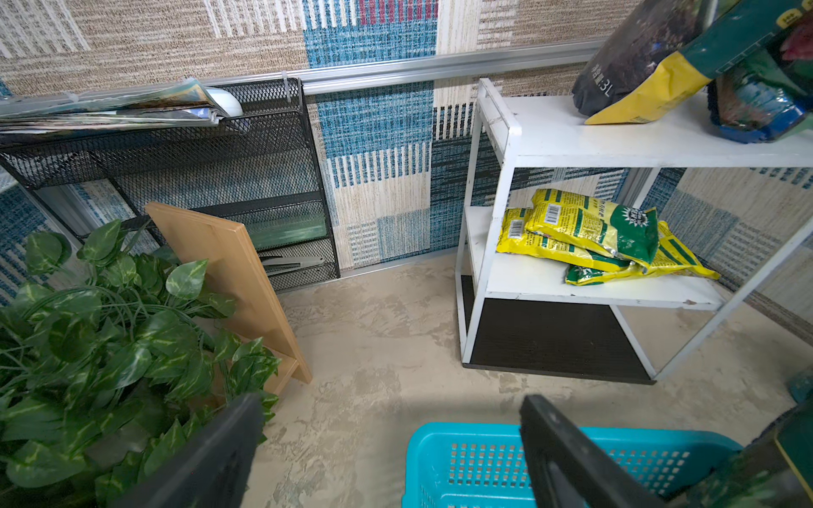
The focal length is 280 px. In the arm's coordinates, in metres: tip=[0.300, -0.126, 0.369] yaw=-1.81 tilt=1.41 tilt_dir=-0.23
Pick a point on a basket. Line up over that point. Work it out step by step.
Basket: pixel (467, 470)
Spot straight below the gripper: below the image
Offset right in the image ≈ 0.073 m
Offset up in the image ≈ 0.080 m
Image right, in the arm's axes = (cos(yaw), sin(yaw)) = (cos(-1.81), sin(-1.81)) = (-0.237, -0.972)
Image up, in the arm's axes = (-sin(yaw), cos(yaw)) = (0.972, -0.237)
Move = offset right × image right + offset up × image up = 0.073 × (-0.237, -0.972) + 0.080 × (0.972, -0.237) = (0.060, -0.090) m
Goal = tip + move = (0.300, -0.126) + (0.060, -0.090) = (0.360, -0.216) m
Length of the move = √(0.060² + (-0.090)²) = 0.108 m
Lined up to begin with (within 0.02 m)? 0.108 ≥ 0.02, so no
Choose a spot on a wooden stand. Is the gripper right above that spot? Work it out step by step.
Wooden stand: pixel (201, 237)
Spot straight below the gripper: below the image
Offset right in the image ≈ -0.223 m
Offset up in the image ≈ 0.222 m
Image right, in the arm's axes = (cos(yaw), sin(yaw)) = (cos(-1.81), sin(-1.81)) = (-0.237, -0.972)
Image up, in the arm's axes = (-sin(yaw), cos(yaw)) = (0.972, -0.237)
Move = offset right × image right + offset up × image up = -0.223 × (-0.237, -0.972) + 0.222 × (0.972, -0.237) = (0.269, 0.164) m
Goal = tip + move = (0.300, -0.126) + (0.269, 0.164) = (0.569, 0.038) m
Length of the move = √(0.269² + 0.164²) = 0.315 m
Lined up (within 0.02 m)? 0.315 ≥ 0.02, so no
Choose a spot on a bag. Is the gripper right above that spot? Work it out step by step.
Bag: pixel (614, 230)
Spot straight below the gripper: below the image
Offset right in the image ≈ 0.268 m
Offset up in the image ≈ 0.247 m
Image right, in the arm's axes = (cos(yaw), sin(yaw)) = (cos(-1.81), sin(-1.81)) = (-0.237, -0.972)
Image up, in the arm's axes = (-sin(yaw), cos(yaw)) = (0.972, -0.237)
Move = offset right × image right + offset up × image up = 0.268 × (-0.237, -0.972) + 0.247 × (0.972, -0.237) = (0.177, -0.319) m
Goal = tip + move = (0.300, -0.126) + (0.177, -0.319) = (0.477, -0.445) m
Length of the move = √(0.177² + (-0.319)²) = 0.365 m
Lined up (within 0.02 m)? 0.365 ≥ 0.02, so no
